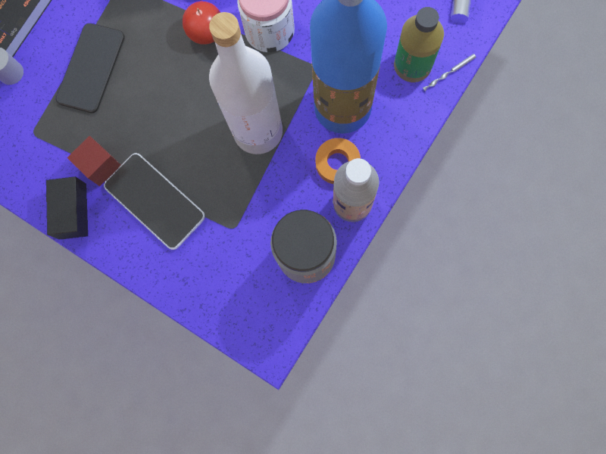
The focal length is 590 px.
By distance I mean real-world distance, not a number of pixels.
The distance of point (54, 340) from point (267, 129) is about 1.215 metres.
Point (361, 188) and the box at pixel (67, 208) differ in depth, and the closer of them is point (361, 188).
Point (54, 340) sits 1.706 metres from the camera.
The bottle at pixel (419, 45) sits 0.803 metres from the camera.
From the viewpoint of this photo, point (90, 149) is 0.851 metres away.
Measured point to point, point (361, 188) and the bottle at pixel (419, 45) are 0.231 metres apart.
